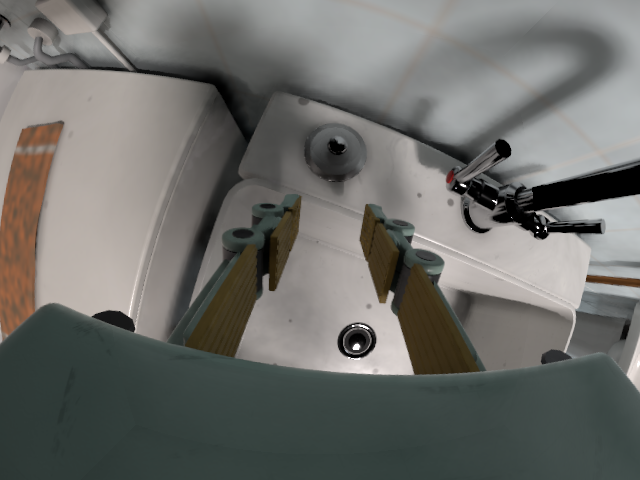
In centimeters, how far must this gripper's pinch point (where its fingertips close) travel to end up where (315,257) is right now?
39.3

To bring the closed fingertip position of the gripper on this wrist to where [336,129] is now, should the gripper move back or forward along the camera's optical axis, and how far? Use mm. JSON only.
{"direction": "forward", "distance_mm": 78}

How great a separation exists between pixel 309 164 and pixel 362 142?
0.06m

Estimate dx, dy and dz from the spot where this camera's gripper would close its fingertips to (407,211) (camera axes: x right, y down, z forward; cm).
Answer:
(8.7, -2.2, 8.6)

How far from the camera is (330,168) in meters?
0.28

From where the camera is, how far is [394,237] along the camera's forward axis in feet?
0.49

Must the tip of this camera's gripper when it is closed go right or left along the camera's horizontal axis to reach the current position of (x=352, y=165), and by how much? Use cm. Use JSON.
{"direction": "right", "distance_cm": 2.6}

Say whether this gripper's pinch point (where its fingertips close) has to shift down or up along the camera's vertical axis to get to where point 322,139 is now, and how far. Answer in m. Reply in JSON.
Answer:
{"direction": "up", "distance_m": 0.098}

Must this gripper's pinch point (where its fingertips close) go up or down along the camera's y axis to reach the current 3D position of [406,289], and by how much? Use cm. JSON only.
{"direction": "down", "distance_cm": 3.2}

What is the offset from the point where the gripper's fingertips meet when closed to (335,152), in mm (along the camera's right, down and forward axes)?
(7, -77, 59)

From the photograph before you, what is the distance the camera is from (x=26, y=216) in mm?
259

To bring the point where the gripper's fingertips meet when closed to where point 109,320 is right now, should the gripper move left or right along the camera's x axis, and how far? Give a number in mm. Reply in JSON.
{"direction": "left", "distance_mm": 46}

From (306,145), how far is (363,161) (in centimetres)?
6.3

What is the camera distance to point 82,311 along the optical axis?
0.27m

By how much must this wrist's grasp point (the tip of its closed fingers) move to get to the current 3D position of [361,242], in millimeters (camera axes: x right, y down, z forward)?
(25, 11, 18)

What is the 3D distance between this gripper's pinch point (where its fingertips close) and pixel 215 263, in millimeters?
163

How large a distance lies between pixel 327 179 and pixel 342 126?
2.49 inches

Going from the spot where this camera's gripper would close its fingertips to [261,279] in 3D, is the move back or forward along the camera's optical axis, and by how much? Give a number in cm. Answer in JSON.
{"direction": "back", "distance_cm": 6.5}

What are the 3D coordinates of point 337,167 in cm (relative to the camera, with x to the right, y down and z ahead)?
(1.8, -7.5, 27.6)

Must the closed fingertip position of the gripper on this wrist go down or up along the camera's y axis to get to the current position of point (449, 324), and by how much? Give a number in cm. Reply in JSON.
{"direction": "down", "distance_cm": 3.6}
